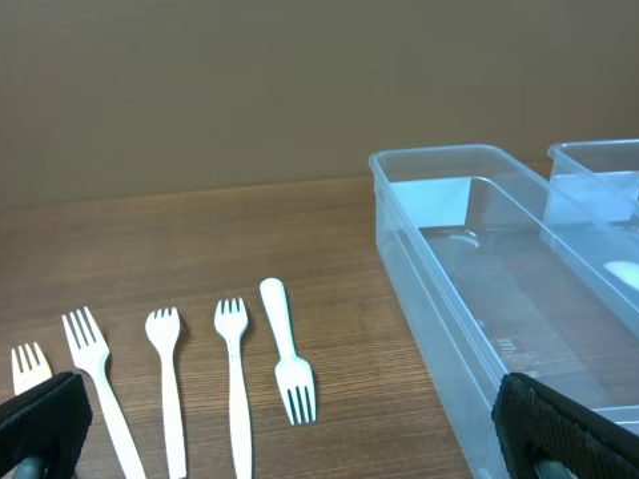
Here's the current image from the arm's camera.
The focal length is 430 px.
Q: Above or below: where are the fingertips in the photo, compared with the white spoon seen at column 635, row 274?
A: Below.
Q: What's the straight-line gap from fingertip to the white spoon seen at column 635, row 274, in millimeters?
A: 351 millimeters.
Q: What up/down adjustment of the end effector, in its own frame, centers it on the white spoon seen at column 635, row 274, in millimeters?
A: Down by 95 millimeters.
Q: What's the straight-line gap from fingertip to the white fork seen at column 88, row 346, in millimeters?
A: 316 millimeters.
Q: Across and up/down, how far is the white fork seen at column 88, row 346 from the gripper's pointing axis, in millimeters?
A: Left by 171 millimeters, then down by 163 millimeters.
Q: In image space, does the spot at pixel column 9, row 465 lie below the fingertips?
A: Yes.
